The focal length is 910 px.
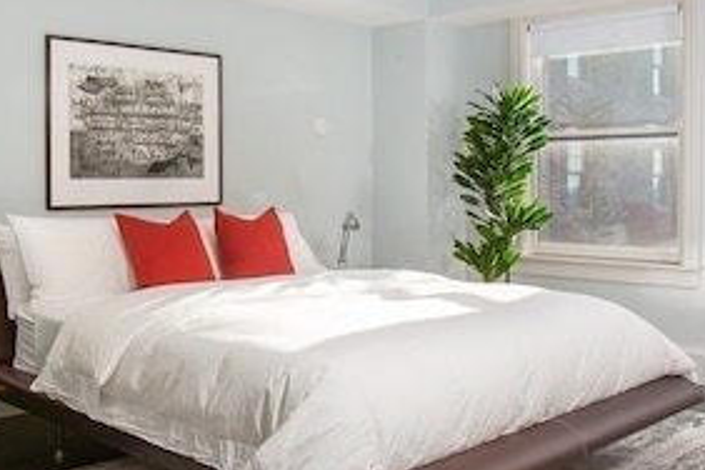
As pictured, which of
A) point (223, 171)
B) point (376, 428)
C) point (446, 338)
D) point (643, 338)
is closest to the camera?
point (376, 428)

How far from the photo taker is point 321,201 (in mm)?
6190

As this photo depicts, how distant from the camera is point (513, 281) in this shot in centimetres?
640

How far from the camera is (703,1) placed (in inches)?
221

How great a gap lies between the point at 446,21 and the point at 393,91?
0.56 m

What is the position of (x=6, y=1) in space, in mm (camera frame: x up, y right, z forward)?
(1168, -1731, 4442)

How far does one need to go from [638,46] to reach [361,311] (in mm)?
3250

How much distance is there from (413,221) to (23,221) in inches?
116

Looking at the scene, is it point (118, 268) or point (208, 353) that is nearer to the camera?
point (208, 353)

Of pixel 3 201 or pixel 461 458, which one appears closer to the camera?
pixel 461 458

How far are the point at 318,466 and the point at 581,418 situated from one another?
54.3 inches

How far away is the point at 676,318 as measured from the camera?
5.75 metres

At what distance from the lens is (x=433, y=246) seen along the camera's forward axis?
643 centimetres

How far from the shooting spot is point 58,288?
4117mm

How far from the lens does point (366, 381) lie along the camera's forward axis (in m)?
2.78

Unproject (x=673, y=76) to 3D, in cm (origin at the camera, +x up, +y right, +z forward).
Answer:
(92, 187, 580)

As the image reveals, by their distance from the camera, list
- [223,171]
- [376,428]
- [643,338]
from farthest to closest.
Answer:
[223,171]
[643,338]
[376,428]

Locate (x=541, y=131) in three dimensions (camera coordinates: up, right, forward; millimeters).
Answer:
(639, 1163, 6032)

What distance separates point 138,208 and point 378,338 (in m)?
2.44

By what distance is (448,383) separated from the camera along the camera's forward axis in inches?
117

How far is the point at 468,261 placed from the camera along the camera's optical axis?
241 inches

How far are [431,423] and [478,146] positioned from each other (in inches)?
135

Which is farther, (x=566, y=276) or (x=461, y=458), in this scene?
(x=566, y=276)
